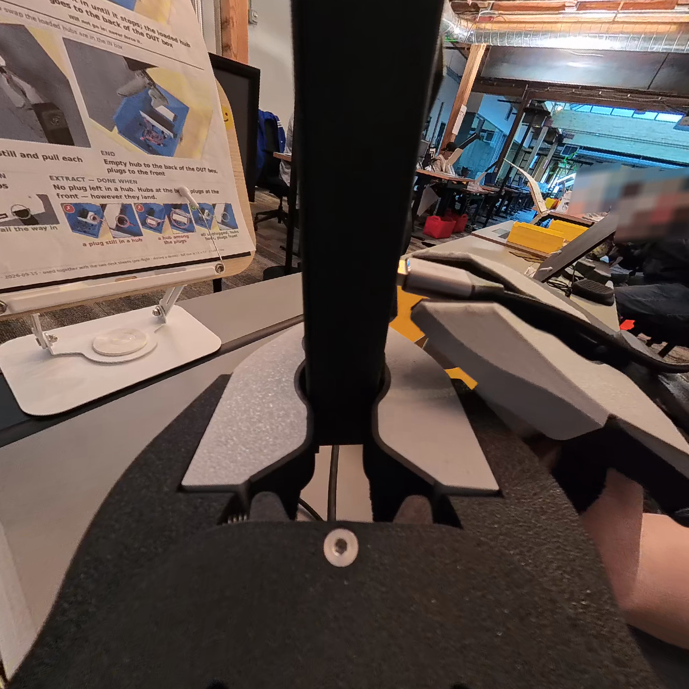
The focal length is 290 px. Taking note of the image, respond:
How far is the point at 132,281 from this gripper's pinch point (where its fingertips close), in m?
0.26

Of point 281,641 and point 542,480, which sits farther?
point 542,480

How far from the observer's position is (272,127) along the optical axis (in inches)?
117.20

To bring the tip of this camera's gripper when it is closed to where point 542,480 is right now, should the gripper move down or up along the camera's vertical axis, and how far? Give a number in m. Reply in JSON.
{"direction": "down", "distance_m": 0.039}

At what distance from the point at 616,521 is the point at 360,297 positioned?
0.14 metres

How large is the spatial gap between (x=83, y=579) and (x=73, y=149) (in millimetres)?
356

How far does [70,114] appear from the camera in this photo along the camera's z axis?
251mm

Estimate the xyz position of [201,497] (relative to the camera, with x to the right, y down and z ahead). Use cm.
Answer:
(-3.0, 3.2, 6.0)

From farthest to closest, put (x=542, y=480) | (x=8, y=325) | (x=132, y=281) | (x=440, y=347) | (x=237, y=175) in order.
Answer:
(x=8, y=325)
(x=237, y=175)
(x=132, y=281)
(x=440, y=347)
(x=542, y=480)

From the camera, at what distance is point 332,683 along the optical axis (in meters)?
0.04

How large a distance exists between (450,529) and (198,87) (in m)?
0.46

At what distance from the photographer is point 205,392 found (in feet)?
0.28

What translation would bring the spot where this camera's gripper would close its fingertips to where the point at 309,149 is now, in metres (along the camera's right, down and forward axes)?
(-0.005, -0.024, -0.096)

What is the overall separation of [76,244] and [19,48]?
14.4cm

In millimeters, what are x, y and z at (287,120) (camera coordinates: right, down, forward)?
(-900, -3540, 4574)

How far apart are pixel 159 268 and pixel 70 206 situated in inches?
3.23

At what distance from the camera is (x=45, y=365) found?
0.35 m

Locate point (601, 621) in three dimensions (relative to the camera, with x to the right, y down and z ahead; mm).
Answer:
(40, 43, 45)

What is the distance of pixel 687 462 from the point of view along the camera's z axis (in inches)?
2.96

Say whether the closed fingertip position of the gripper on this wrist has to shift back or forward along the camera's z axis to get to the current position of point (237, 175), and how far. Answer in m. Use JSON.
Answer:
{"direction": "forward", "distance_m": 0.233}

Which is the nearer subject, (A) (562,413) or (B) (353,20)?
(B) (353,20)

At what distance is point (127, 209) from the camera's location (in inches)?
11.50

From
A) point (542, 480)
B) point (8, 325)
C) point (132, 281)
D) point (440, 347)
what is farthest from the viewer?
point (8, 325)

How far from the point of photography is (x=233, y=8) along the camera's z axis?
208.0 centimetres

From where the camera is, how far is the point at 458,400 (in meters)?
0.09

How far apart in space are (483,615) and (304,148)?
3.04 inches

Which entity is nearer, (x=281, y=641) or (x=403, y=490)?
(x=281, y=641)
